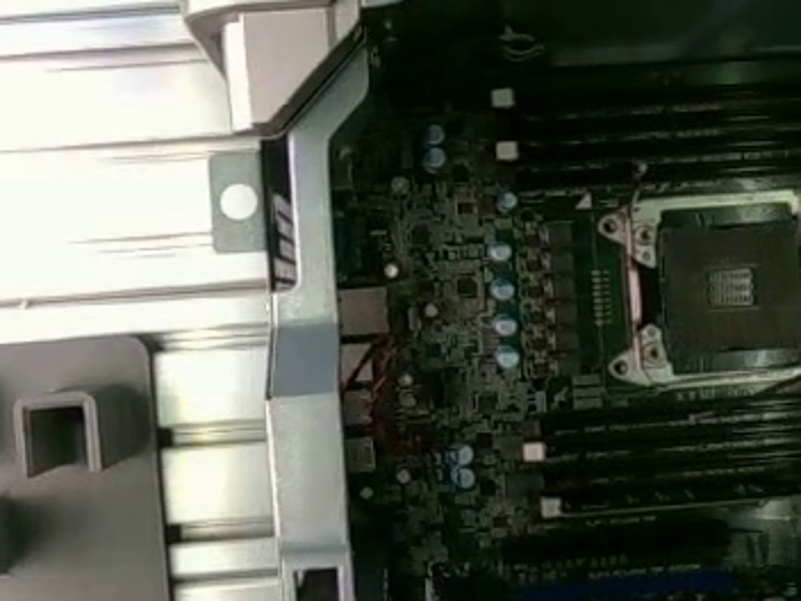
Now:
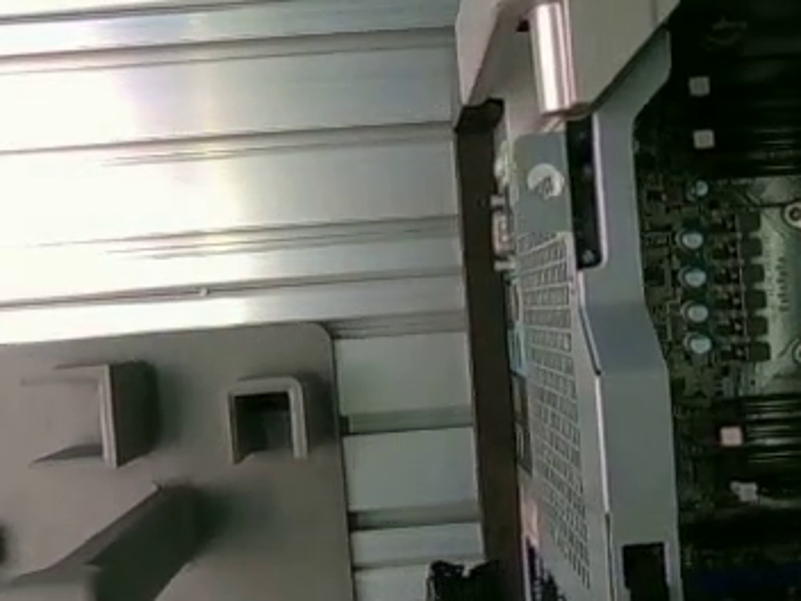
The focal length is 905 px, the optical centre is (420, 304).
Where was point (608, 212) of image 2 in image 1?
[302, 233]
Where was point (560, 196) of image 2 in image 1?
[254, 217]
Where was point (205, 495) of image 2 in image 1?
[21, 507]
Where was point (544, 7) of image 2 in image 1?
[230, 26]
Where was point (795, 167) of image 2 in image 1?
[609, 179]
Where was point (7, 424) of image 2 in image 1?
out of view
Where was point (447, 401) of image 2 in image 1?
hidden
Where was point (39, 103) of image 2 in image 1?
out of view
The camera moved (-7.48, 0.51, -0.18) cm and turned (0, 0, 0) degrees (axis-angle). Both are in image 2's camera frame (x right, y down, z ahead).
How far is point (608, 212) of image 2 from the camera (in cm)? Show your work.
Match in image 1: (302, 233)
Lens distortion: small
With the camera's turn undone = (302, 233) rotated by (0, 0, 0) degrees = (302, 233)
Shift in x = 302 - 608 = -306 px
Pixels from centre = 302 - 420 = -118 px
Depth = (focal length · move right - pixels from centre · move ahead) / shift = (905 · (-7.48) - (-118) · (-0.18)) / (-306) = (-6769.4 - 21.24) / (-306) = -6790.64 / (-306) = 22.2 cm
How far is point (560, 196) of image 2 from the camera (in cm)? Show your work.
Match in image 1: (254, 217)
Lens distortion: small
With the camera's turn undone = (254, 217) rotated by (0, 0, 0) degrees = (254, 217)
Shift in x = 254 - 560 = -306 px
Pixels from centre = 254 - 420 = -166 px
Depth = (focal length · move right - pixels from centre · move ahead) / shift = (905 · (-7.48) - (-166) · (-0.18)) / (-306) = (-6769.4 - 29.88) / (-306) = -6799.28 / (-306) = 22.2 cm
